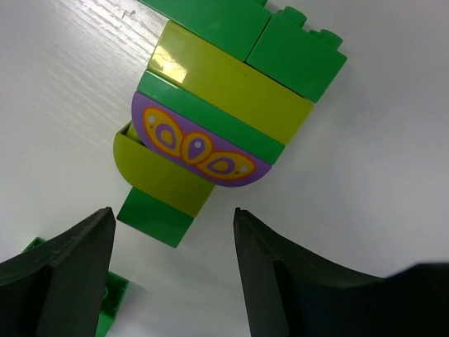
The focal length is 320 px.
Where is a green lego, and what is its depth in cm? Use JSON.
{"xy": [299, 58], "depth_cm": 11.6}
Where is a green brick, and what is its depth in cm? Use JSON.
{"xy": [167, 94], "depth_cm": 12.5}
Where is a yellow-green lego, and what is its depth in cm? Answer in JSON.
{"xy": [183, 58], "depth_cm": 11.9}
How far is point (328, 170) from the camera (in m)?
0.162
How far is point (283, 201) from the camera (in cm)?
17.1
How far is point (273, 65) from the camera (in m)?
0.118
